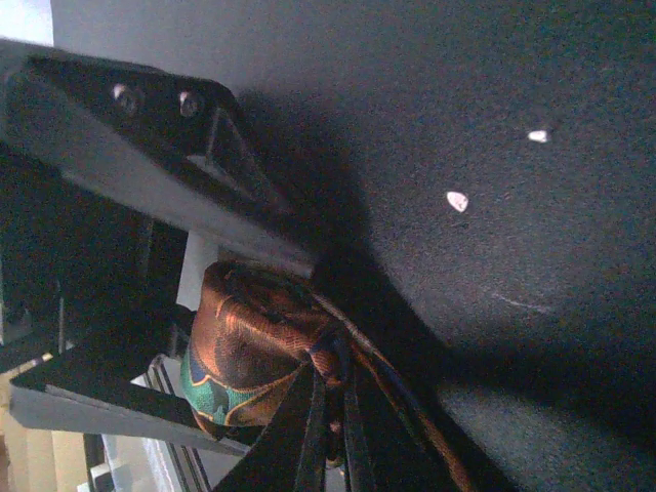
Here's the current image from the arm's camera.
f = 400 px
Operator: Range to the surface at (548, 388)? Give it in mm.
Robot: 66 millimetres
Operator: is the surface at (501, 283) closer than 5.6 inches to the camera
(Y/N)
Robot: Y
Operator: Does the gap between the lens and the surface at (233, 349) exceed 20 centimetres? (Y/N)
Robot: N
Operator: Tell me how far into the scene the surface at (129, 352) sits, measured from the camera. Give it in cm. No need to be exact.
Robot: 13 centimetres
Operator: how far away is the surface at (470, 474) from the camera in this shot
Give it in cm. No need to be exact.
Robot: 8 centimetres
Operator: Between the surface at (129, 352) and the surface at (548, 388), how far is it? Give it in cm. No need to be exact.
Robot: 12 centimetres
